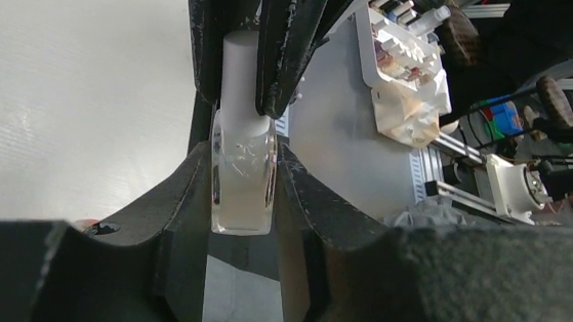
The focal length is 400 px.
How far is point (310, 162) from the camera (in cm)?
64.0
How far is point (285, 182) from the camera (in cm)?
10.7
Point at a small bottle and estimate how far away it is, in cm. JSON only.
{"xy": [243, 207], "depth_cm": 12.8}
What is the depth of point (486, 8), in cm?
248.3
